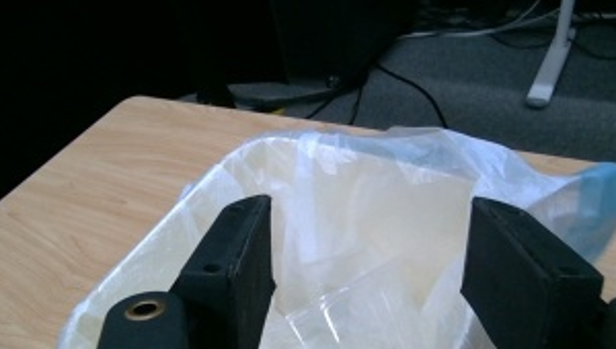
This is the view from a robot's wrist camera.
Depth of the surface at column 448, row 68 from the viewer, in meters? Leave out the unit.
1.693
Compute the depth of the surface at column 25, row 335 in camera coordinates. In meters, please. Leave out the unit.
0.388
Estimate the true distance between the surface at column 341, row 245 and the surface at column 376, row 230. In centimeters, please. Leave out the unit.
2.7
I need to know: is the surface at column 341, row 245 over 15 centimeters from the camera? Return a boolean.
true
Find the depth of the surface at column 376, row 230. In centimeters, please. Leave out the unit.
25.1
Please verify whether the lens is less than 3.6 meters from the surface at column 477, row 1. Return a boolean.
true
